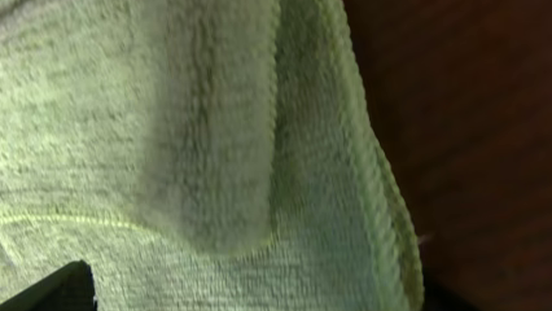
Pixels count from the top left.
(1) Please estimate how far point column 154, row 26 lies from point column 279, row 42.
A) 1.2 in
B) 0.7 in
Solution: A) 1.2 in
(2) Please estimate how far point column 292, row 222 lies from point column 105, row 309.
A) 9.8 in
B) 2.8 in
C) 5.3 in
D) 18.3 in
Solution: B) 2.8 in
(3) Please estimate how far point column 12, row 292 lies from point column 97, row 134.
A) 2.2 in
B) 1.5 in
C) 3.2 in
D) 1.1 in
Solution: C) 3.2 in
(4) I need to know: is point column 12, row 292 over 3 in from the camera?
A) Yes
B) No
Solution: A) Yes
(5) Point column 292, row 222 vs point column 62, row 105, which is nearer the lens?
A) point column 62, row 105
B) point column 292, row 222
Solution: B) point column 292, row 222
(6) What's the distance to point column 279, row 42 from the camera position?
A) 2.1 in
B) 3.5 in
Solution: B) 3.5 in
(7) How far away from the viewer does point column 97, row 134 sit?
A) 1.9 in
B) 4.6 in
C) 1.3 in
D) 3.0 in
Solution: B) 4.6 in
